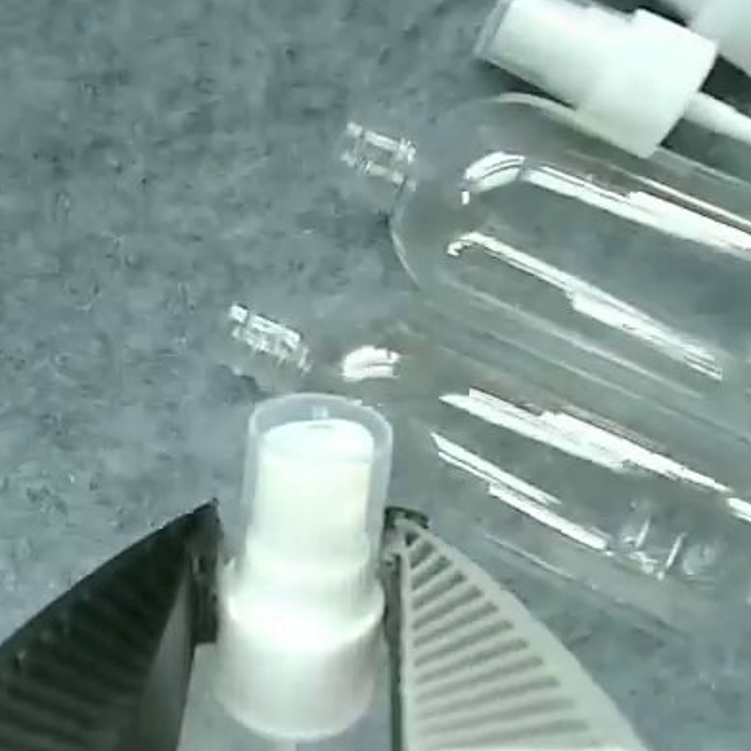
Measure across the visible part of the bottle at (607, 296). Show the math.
True size ≈ 4.9 cm
Opposite edges: (576, 374), (667, 152)
Apparent size = √((667 - 576)² + (374 - 152)²) = 240 px
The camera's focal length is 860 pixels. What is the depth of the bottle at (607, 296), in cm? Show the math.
Distance = focal length · true size / apparent size = 860 · 4.9 / 240 = 17.6 cm
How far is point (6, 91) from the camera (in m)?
0.205
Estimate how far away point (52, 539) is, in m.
0.220
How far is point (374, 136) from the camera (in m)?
0.191
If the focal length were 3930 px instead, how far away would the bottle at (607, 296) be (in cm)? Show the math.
Distance = focal length · true size / apparent size = 3930 · 4.9 / 240 = 80.2 cm
